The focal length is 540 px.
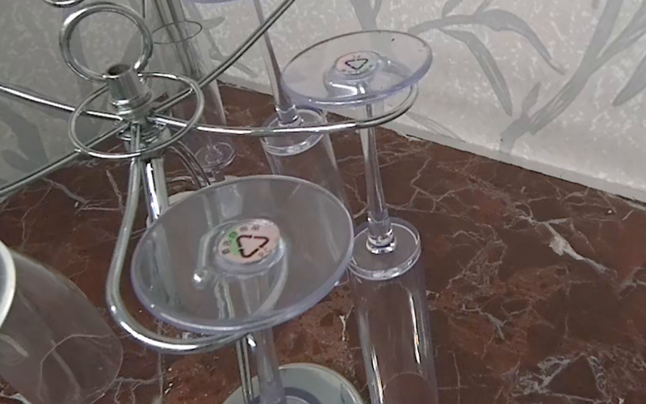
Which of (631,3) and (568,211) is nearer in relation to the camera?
(631,3)

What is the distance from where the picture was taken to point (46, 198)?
79.7 centimetres

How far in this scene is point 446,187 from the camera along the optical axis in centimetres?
66.6

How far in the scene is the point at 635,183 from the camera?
0.624 metres

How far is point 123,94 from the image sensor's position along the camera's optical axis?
0.258 metres

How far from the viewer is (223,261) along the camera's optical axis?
0.195 m

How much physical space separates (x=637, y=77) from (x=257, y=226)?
20.73 inches

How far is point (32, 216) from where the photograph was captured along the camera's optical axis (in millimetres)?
777

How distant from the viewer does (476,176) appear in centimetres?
67.1

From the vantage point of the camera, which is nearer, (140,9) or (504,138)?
(504,138)

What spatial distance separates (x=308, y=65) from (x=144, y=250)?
111mm

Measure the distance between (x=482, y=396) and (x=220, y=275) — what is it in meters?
0.367

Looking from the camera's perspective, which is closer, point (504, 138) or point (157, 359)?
point (157, 359)

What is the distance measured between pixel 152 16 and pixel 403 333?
0.774 m

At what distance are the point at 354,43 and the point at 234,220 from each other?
0.112 meters

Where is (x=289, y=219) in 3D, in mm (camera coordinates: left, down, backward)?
(10, 5, -208)

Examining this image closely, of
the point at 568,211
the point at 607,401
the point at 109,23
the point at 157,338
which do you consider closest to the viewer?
the point at 157,338

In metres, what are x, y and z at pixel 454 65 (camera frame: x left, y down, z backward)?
(-0.175, -0.170, -0.694)

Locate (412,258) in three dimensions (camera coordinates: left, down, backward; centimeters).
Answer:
(-5.2, 2.9, -31.2)

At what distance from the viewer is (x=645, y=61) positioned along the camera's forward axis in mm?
533

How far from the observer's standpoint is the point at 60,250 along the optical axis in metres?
0.721

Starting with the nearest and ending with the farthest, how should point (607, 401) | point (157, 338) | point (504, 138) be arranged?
1. point (157, 338)
2. point (607, 401)
3. point (504, 138)

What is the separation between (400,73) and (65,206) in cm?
64.7
